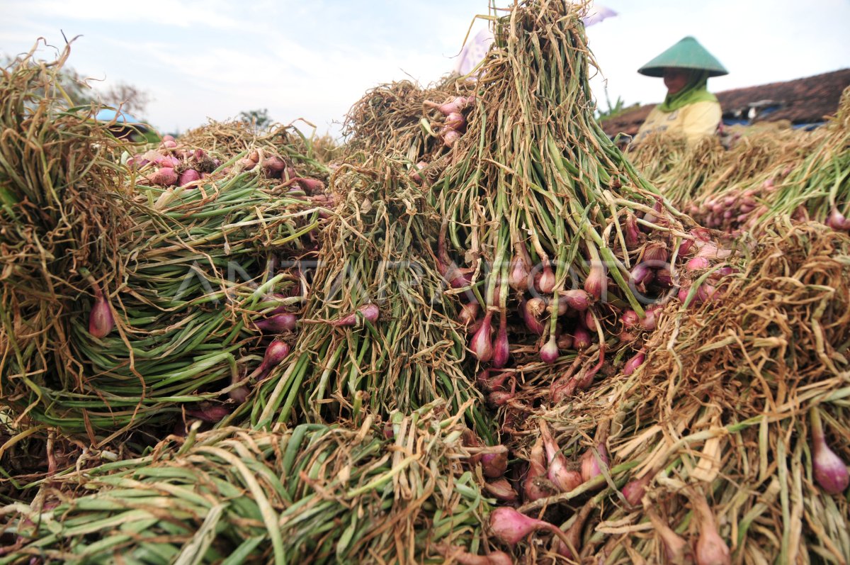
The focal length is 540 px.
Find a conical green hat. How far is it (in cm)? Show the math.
Pixel: (684, 59)
Edge pixels: (637, 69), (719, 62)
Span in the image = sqrt((719 - 637)^2 + (69 - 62)^2) = 82 px
Actual span: about 40.6 cm
Distance from the camera = focal length * actual span / span in the image = 540 * 40.6 / 82 = 267.4 cm
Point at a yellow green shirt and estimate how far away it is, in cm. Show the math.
Pixel: (683, 121)
Edge pixels: (637, 130), (722, 115)
Span in the image = sqrt((722 - 637)^2 + (130 - 115)^2) = 86 px
Actual span: about 40.2 cm
Distance from the camera = focal length * actual span / span in the image = 540 * 40.2 / 86 = 252.4 cm
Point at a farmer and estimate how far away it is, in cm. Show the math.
Pixel: (684, 93)
Edge pixels: (678, 135), (690, 37)
Span in the image = sqrt((690 - 678)^2 + (135 - 37)^2) = 99 px
Actual span: about 48.5 cm
Distance from the camera = focal length * actual span / span in the image = 540 * 48.5 / 99 = 264.5 cm
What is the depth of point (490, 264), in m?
1.06
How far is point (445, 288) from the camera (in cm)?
105.8
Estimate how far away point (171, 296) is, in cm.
94.0
